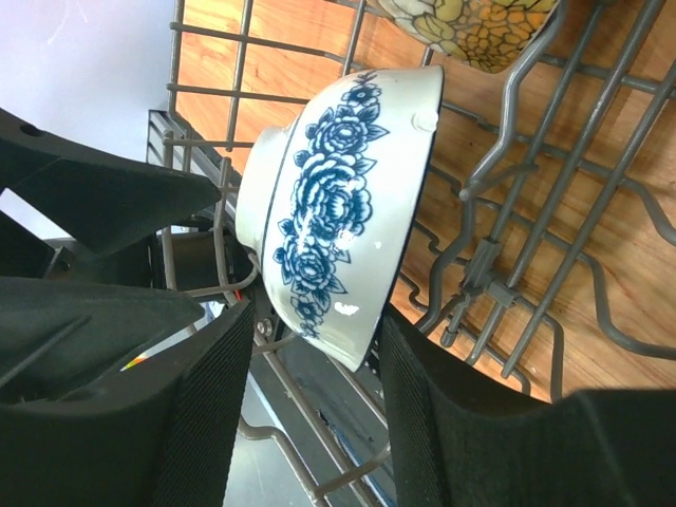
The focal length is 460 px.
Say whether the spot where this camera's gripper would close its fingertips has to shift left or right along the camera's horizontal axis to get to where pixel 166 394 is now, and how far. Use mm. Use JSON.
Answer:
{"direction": "left", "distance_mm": 21}

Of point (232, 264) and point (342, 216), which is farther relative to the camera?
point (232, 264)

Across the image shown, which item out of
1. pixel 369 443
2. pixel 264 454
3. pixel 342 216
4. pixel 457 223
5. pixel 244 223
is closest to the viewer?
pixel 342 216

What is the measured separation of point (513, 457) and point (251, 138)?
1.181 feet

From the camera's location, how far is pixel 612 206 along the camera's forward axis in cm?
15.8

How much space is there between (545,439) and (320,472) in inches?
12.54

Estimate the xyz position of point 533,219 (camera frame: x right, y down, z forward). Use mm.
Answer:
(78, -14, 181)

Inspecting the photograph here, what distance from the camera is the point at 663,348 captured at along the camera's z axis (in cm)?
14.6

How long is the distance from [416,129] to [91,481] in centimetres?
9.7

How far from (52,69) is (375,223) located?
565 mm

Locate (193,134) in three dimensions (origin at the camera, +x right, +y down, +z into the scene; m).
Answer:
(-0.155, -0.128, 0.484)

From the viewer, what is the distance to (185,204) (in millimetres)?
207

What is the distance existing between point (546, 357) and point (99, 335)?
16.8cm

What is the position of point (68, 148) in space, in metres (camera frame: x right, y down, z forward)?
(-0.114, -0.045, 0.189)

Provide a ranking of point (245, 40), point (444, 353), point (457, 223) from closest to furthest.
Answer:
1. point (444, 353)
2. point (457, 223)
3. point (245, 40)

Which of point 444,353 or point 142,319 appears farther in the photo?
point 142,319

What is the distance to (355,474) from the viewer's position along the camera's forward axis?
0.196 metres

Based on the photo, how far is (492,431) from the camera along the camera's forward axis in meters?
0.046

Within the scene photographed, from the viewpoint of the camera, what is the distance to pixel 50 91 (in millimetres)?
528

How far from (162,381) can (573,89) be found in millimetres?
164

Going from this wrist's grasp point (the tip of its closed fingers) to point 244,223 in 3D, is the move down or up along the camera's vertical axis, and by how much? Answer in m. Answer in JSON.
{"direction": "up", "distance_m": 0.028}

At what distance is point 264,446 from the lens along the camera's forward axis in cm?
40.0

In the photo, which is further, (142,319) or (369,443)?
(369,443)

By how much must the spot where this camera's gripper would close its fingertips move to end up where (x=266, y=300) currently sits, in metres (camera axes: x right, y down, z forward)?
(-0.048, 0.018, 0.207)

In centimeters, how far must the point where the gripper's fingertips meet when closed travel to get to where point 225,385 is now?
4.5

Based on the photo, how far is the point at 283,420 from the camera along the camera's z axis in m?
0.364

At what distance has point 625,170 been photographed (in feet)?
0.500
